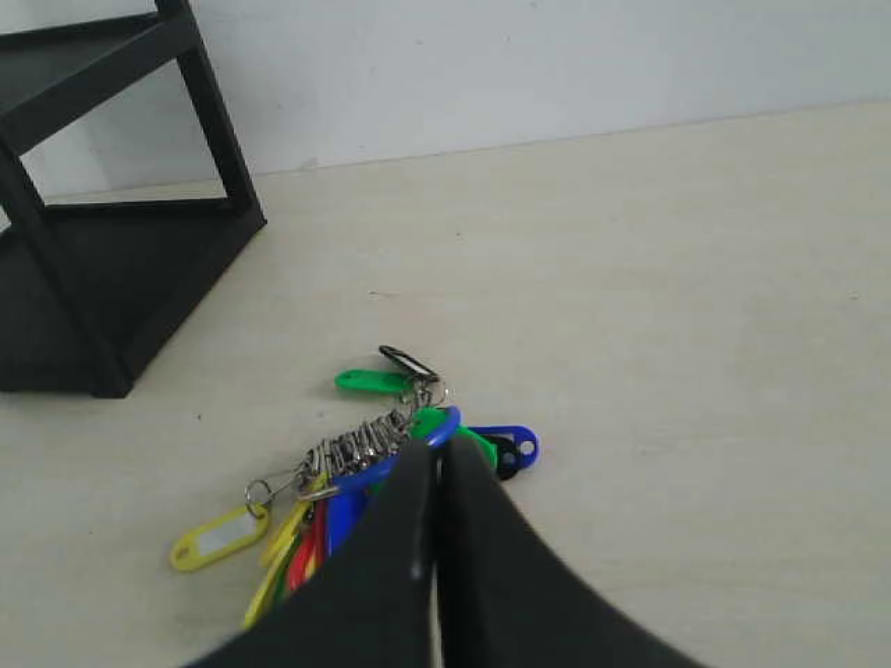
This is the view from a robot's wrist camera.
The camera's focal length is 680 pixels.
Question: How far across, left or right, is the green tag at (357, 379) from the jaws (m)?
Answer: Estimate: 0.048 m left.

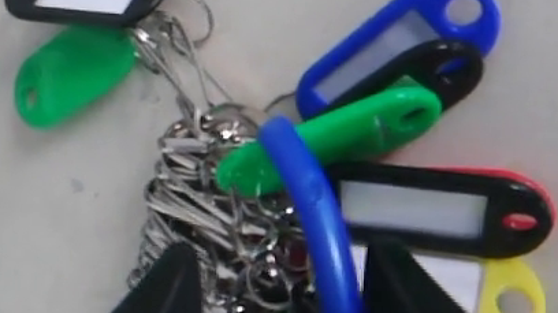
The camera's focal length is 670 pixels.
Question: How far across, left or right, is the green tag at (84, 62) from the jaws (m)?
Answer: Estimate: 0.052 m left.

